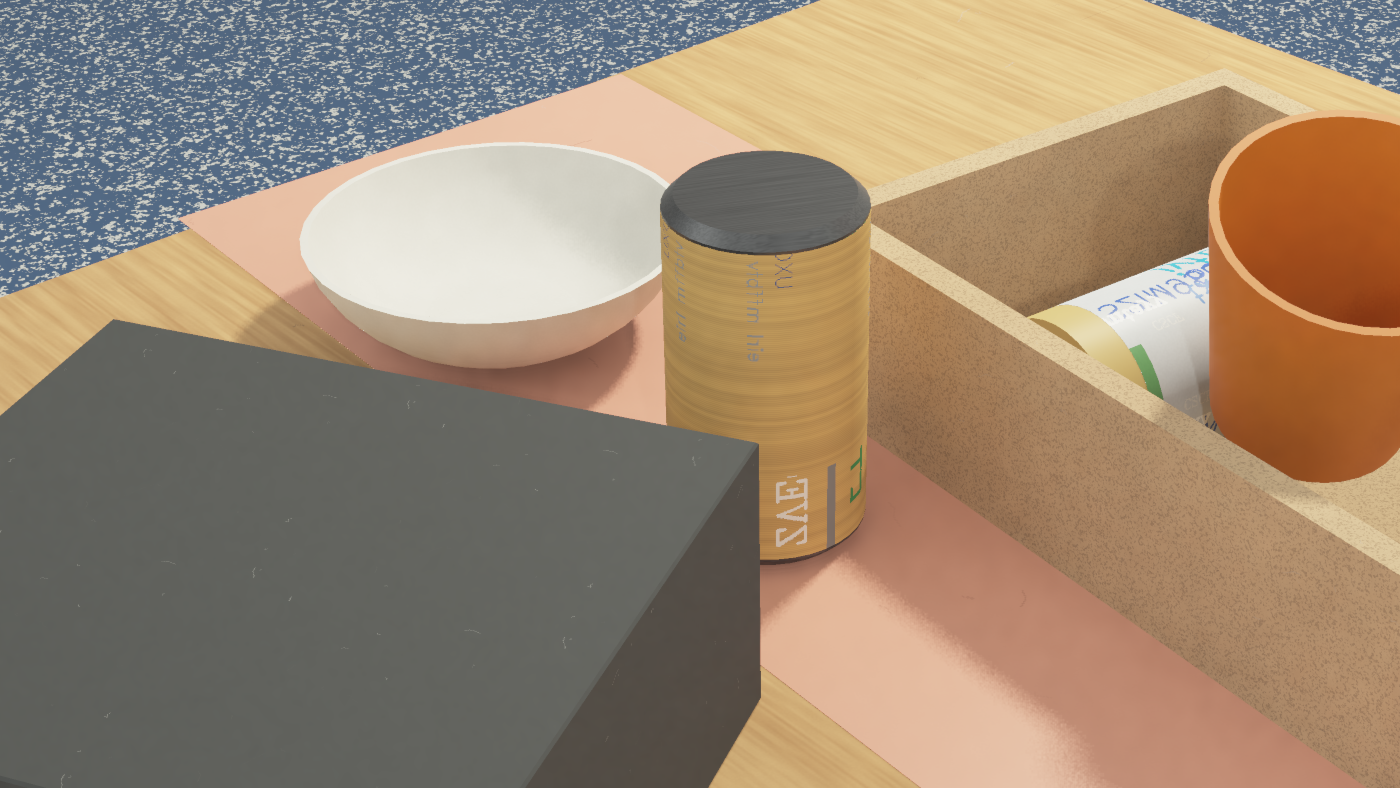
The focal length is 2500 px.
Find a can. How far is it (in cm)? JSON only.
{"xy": [774, 333], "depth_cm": 76.9}
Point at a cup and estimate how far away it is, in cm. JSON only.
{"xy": [1325, 262], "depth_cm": 81.1}
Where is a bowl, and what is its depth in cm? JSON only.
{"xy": [490, 251], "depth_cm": 99.3}
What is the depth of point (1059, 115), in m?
1.109
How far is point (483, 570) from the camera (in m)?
0.660
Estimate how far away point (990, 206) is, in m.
0.908
